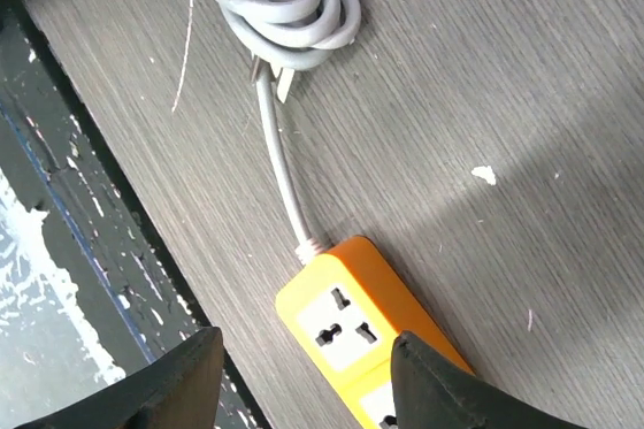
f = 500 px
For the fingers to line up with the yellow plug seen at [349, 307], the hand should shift 19 mm to the right.
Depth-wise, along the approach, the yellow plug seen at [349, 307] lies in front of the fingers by 51 mm.
